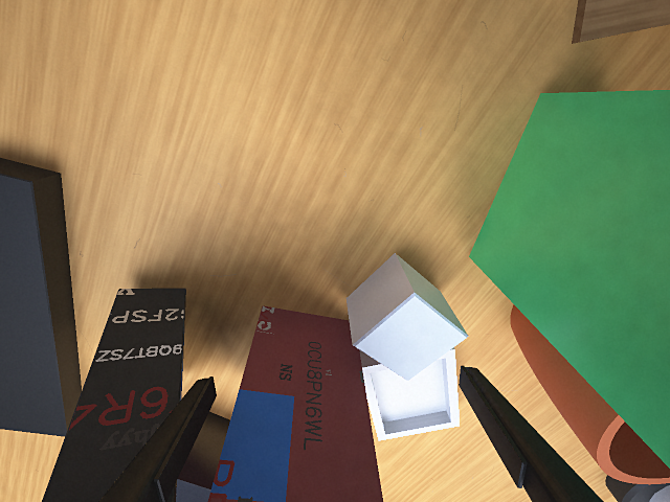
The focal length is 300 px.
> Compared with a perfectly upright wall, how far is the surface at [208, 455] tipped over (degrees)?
0°
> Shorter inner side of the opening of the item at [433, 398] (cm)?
4.6 cm
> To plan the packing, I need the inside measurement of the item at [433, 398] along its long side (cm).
6.3 cm
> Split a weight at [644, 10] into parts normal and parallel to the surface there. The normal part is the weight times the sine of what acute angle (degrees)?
90°
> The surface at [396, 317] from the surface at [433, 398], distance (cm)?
11.4 cm
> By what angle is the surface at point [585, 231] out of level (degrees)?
90°
